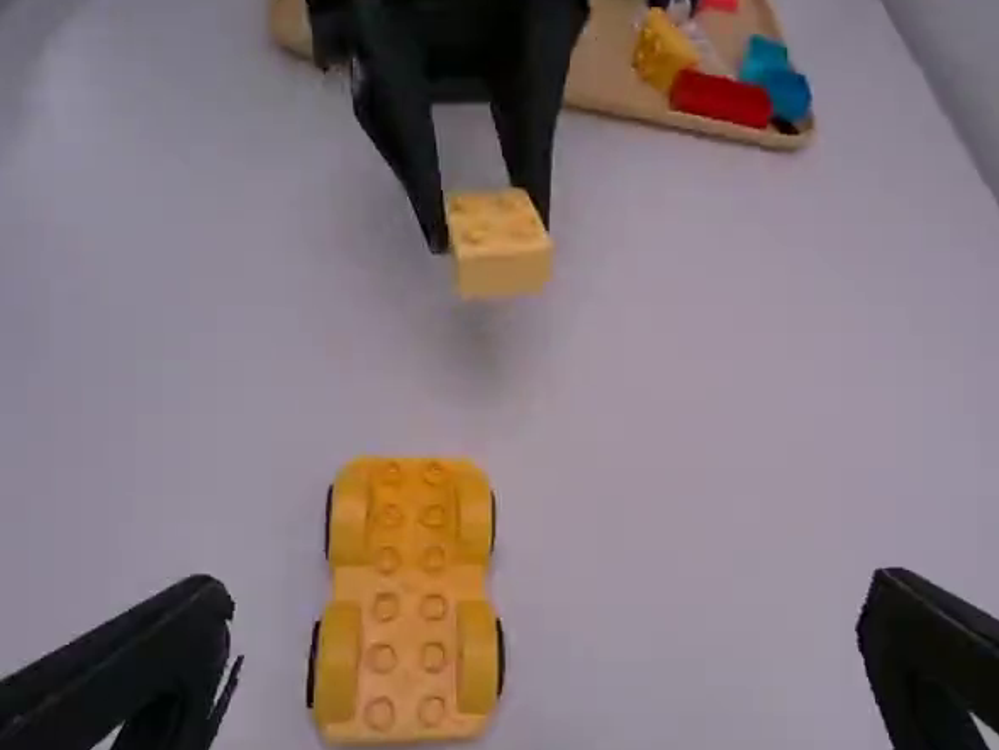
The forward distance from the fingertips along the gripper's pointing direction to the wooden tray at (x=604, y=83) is 43.2 centimeters.
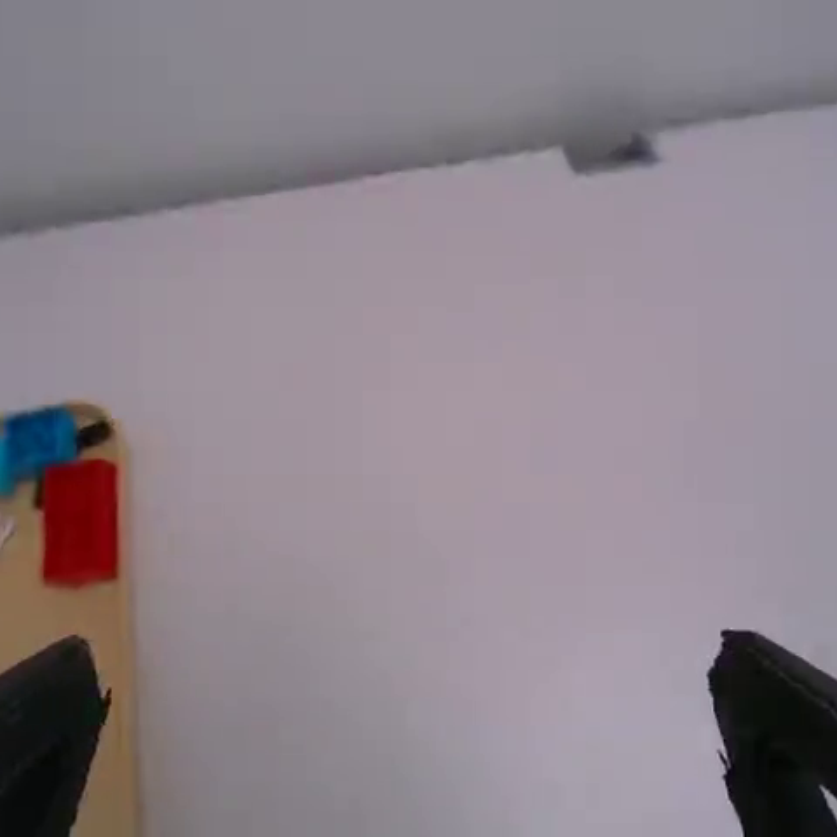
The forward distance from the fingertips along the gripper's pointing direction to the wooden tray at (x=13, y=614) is 20.6 centimeters.
